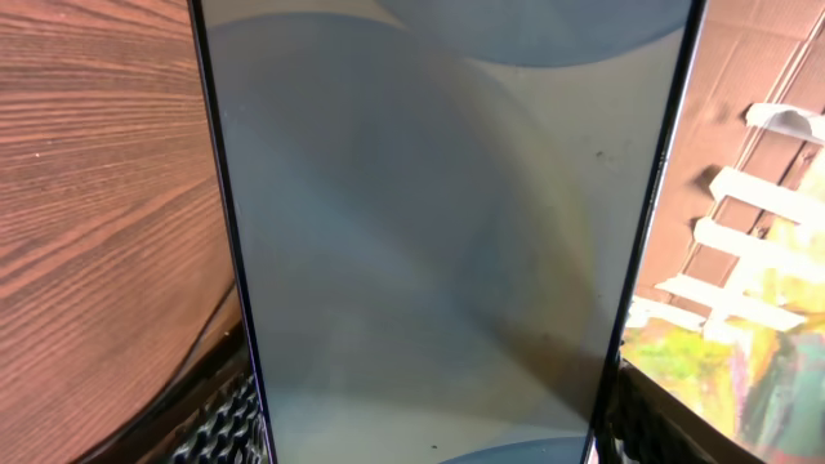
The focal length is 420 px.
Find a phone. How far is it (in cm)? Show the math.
Position in the image: (442, 129)
Endpoints: (230, 232), (645, 232)
Span in the image = 645 - 230 = 415 px
True span: about 7.5 cm
Distance = focal length * true span / span in the image = 420 * 7.5 / 415 = 7.6 cm
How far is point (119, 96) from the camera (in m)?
0.253
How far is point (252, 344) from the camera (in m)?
0.087
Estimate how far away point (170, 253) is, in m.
0.341
